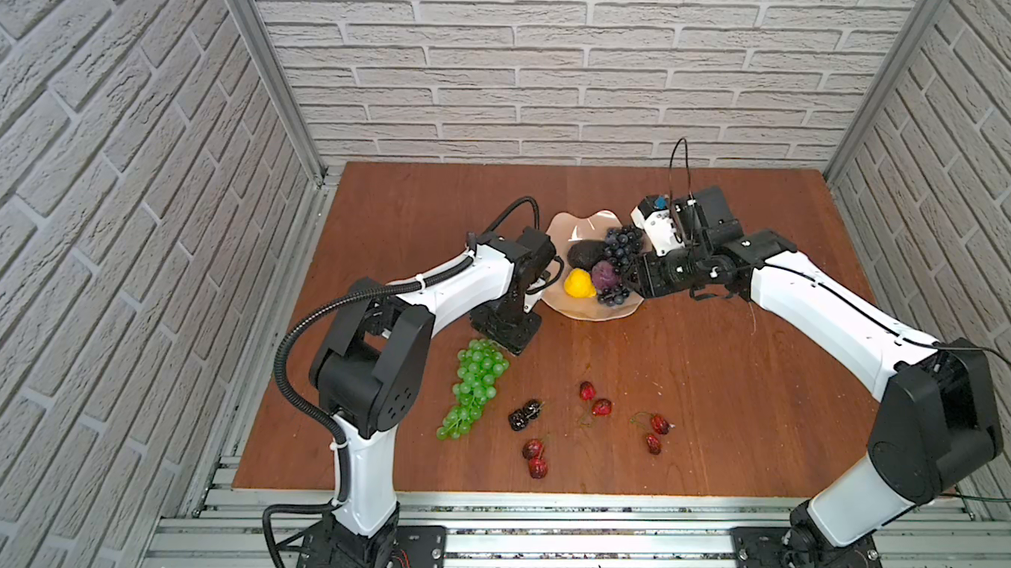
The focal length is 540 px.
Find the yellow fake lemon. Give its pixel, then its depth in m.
(578, 282), 0.999 m
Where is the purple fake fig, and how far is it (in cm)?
(603, 274), 100.1 cm
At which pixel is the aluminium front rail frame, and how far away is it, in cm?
(530, 565), 74.9 cm
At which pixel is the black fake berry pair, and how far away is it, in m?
(518, 419), 0.861 m
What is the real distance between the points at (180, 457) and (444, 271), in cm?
57.0
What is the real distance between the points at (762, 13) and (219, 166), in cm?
99.6
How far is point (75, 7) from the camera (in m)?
0.62
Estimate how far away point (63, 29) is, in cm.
60.4
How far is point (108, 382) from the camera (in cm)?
67.4
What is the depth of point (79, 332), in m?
0.63
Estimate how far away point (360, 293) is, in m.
0.53
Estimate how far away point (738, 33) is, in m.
1.03
